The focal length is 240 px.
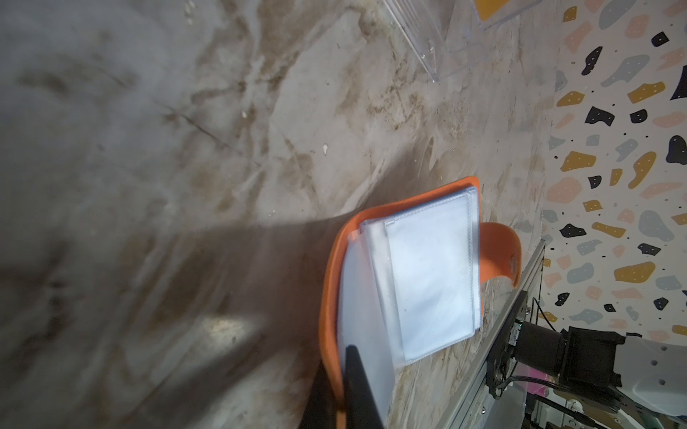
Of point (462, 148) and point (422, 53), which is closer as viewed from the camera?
point (422, 53)

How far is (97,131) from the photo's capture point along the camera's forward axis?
6.0cm

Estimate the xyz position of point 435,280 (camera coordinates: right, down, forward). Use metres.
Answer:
(0.053, 0.029, 0.132)

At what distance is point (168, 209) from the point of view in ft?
0.235

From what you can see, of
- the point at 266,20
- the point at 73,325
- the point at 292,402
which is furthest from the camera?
the point at 292,402

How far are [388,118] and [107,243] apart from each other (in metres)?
0.129

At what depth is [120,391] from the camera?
69mm

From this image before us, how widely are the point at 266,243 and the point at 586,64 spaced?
0.716m

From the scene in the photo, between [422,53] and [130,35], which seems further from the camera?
[422,53]

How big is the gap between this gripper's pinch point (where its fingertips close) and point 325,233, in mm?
51

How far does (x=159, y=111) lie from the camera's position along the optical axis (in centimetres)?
6.8

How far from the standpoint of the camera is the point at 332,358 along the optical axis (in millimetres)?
80

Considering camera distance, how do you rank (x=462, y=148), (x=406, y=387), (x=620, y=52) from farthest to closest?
(x=620, y=52), (x=462, y=148), (x=406, y=387)

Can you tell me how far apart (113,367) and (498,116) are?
0.341 metres

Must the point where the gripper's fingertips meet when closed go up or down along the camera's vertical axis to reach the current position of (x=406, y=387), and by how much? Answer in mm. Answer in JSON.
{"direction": "down", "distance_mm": 68}

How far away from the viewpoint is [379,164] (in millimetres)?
135

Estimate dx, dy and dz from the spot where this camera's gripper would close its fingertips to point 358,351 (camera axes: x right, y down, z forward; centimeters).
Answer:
(0.9, -0.4, 0.2)

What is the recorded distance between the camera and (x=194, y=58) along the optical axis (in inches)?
2.83

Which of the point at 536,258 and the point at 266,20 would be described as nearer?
the point at 266,20

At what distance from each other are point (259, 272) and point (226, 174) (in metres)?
0.036

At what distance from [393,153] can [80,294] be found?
0.138 m

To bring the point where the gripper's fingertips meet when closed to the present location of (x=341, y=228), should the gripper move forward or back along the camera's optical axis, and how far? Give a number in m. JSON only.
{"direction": "forward", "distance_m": 0.018}

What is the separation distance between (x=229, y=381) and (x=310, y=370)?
0.040 m

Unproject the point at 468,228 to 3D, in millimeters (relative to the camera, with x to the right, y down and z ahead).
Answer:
(71, 2, 131)

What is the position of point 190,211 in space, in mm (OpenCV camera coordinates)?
(-46, -4, 76)

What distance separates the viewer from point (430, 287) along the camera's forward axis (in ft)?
0.434

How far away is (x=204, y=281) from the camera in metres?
0.081
